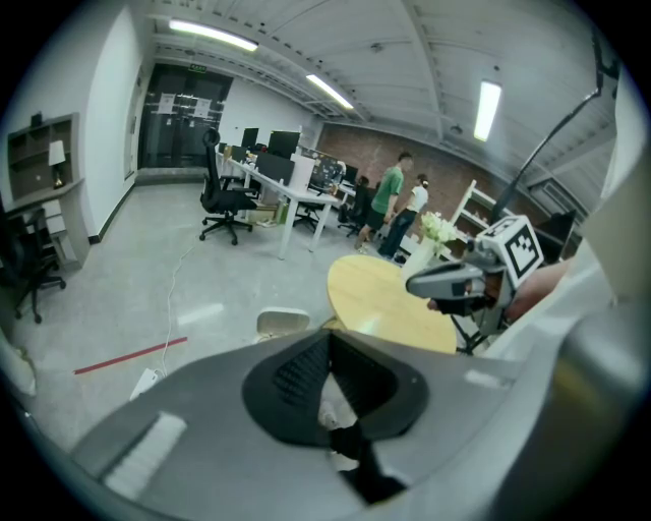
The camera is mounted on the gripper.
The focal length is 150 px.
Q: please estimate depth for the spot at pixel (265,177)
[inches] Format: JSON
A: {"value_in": 60.7}
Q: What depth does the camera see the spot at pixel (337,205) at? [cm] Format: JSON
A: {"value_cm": 433.8}
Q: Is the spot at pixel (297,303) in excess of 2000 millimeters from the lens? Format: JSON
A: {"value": false}
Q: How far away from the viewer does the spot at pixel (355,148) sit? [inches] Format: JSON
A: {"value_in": 150.1}
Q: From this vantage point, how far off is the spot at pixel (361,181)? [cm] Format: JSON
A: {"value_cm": 262.2}
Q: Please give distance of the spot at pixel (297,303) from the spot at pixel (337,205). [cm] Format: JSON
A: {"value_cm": 362.7}
